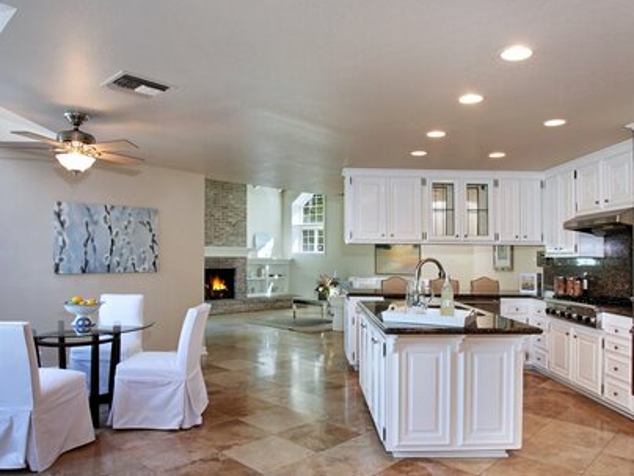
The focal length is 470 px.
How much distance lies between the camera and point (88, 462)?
3.04 metres

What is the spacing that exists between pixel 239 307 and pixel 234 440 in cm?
820

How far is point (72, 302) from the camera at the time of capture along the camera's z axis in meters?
3.82

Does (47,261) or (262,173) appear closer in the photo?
(47,261)

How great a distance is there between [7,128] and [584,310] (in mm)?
5969

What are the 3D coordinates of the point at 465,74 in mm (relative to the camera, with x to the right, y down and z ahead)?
(890, -971, 2802)

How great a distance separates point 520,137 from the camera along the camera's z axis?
4.19 m

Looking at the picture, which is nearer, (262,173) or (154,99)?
(154,99)

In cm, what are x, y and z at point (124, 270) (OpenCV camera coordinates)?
(-235, 41, 578)

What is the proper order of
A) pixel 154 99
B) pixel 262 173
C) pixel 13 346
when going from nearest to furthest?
pixel 13 346
pixel 154 99
pixel 262 173

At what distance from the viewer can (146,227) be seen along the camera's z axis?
19.6ft

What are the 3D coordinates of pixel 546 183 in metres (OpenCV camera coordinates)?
(2.85, -0.67, 5.70)

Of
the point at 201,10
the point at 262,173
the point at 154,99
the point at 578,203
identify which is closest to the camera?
the point at 201,10

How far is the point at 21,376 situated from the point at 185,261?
3532mm

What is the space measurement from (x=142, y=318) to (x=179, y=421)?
138 centimetres

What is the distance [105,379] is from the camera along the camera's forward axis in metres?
4.53

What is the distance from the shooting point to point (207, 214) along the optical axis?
11.4 meters

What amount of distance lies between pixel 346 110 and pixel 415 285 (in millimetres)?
1481

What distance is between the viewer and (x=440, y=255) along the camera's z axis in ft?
21.5

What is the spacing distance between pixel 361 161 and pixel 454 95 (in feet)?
7.24

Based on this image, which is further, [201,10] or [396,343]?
[396,343]

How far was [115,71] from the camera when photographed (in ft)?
9.61

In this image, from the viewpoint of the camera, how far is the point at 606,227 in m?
4.34
